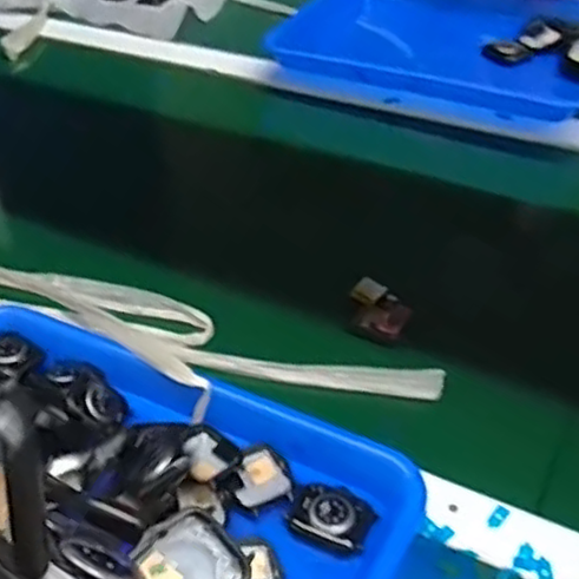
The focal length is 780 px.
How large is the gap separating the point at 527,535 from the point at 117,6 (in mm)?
786

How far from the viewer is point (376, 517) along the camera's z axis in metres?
0.432

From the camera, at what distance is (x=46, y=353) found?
1.688 feet

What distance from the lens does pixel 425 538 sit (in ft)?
1.433

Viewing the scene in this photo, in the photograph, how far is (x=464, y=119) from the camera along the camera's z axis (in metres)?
0.778

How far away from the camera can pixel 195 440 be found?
0.465 metres

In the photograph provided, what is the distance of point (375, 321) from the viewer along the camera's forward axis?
553 mm

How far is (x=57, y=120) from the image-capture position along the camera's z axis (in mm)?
957

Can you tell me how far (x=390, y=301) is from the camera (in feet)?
1.853

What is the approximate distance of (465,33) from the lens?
91.4cm

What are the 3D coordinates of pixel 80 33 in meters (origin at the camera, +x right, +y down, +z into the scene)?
(-0.251, -0.303, 0.942)

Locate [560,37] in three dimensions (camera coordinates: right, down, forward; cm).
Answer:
(26.2, -24.4, 82.5)

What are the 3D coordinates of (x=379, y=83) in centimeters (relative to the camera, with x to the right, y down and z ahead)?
(8.5, -20.0, 80.5)
